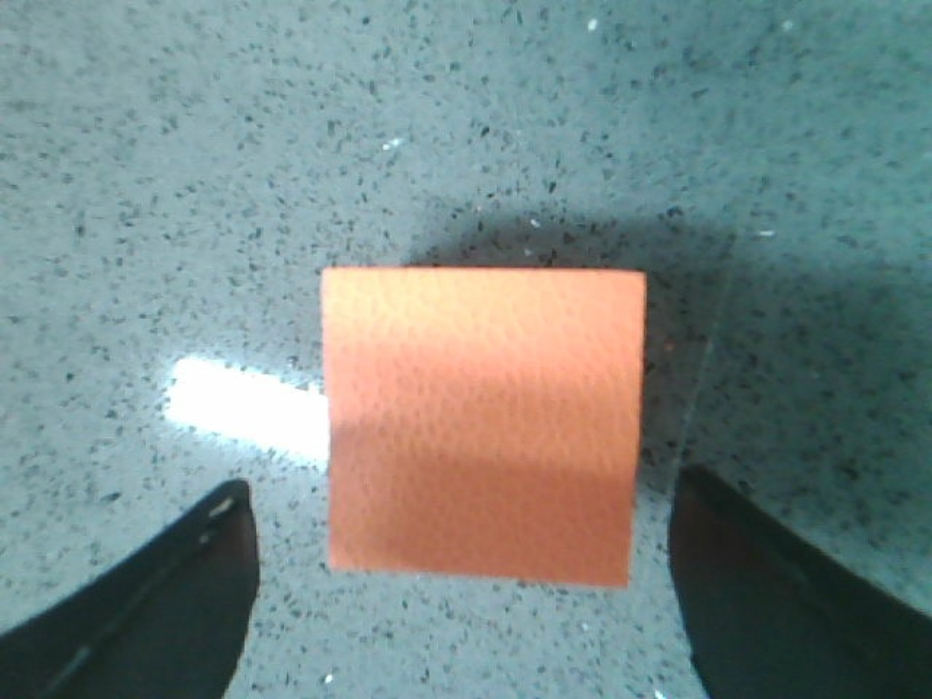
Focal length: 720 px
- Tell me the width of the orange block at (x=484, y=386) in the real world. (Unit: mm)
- About 58 millimeters.
